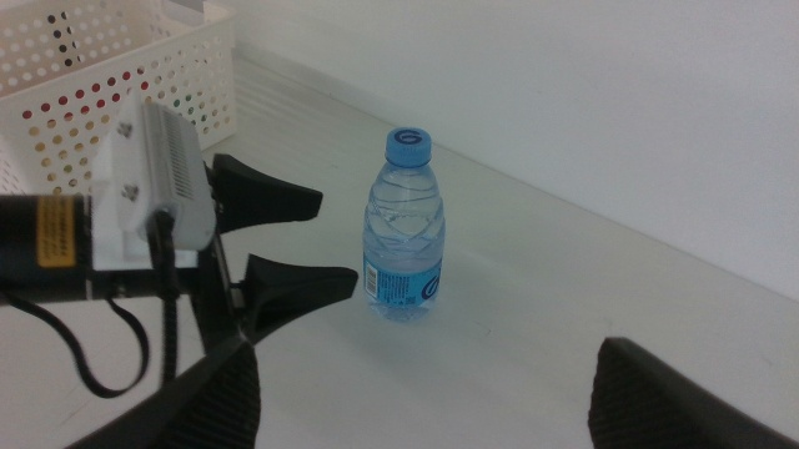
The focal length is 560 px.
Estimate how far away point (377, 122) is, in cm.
72.8
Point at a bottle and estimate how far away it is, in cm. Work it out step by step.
Location: (403, 216)
Opposite edges: (363, 224), (445, 224)
Span in the image = 445 - 363 = 82 px
Real span: about 6.2 cm
Distance = focal length * real span / span in the image = 560 * 6.2 / 82 = 42.3 cm
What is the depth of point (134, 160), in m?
0.249
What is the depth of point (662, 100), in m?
0.498
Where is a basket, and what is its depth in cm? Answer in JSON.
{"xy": [88, 49], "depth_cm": 65.9}
